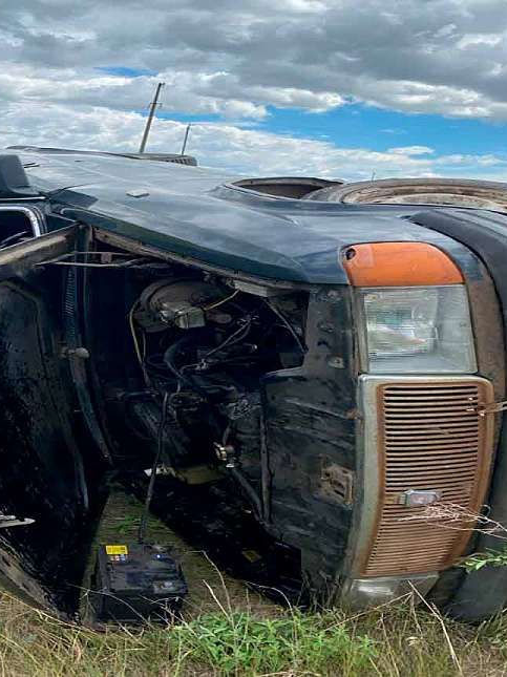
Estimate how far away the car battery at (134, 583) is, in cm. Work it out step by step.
Edge pixels: (93, 583), (186, 584)
Actual size ≈ 31.2 cm
Size in the image = √((186 − 93)² + (584 − 583)²) = 93 px
Focal length ≈ 810 px
Depth = focal length × actual size / size in the image = 810 × 31.2 / 93 = 271.7 cm
